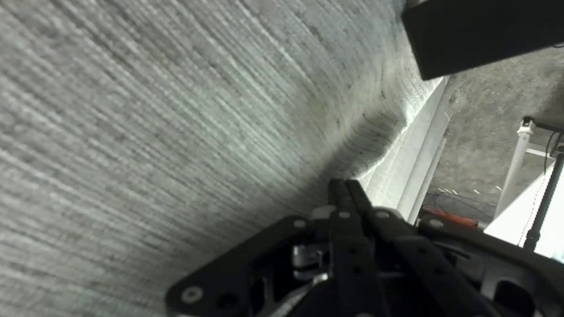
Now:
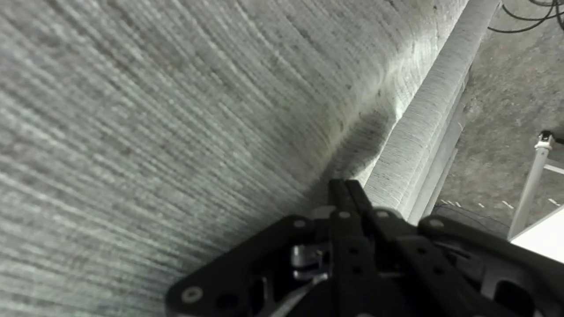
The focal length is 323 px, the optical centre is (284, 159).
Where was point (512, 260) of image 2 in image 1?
on the gripper
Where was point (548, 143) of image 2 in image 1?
[529, 128]
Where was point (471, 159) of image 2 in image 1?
[462, 147]
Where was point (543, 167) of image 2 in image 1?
[525, 151]
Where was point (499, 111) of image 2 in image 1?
[481, 100]
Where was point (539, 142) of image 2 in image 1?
[521, 128]
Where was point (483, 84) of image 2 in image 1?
[463, 76]
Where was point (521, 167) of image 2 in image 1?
[508, 153]
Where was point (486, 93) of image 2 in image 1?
[468, 84]
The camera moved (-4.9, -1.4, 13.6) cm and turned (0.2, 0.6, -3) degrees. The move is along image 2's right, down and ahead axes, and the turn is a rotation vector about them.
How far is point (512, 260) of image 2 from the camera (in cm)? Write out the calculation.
Same point in image 1: it moves with the camera, so can't triangulate
Depth ≈ 9.9 cm
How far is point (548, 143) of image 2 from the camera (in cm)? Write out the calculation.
Same point in image 1: (529, 128)
Lens distortion: small
Corrected for the turn = (529, 128) rotated by (-0.2, -0.6, 3) degrees = (525, 142)
Disparity in x = 525 − 548 = -23 px
Pixels from centre = 525 − 284 = 241 px
Depth = (focal length × move right − pixels from centre × move ahead) / disparity = (323 × (-4.9) − 241 × 13.6) / (-23) = (-1582.7 − 3277.6) / (-23) = -4860.3 / (-23) = 211.3 cm
